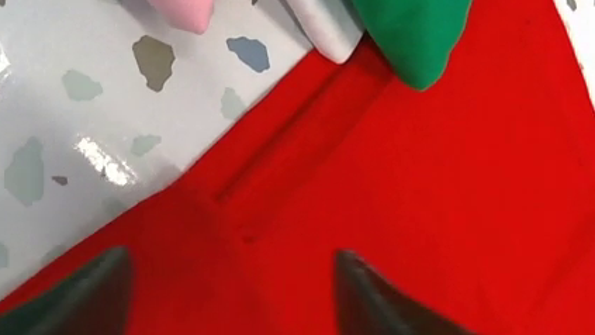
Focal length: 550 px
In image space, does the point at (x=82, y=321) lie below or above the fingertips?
Below.

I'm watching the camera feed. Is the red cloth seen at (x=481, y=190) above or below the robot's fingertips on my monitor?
Above.

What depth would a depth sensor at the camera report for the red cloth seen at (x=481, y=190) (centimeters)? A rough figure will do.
27 centimetres.

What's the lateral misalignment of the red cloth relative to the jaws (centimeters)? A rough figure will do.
Right 12 centimetres.

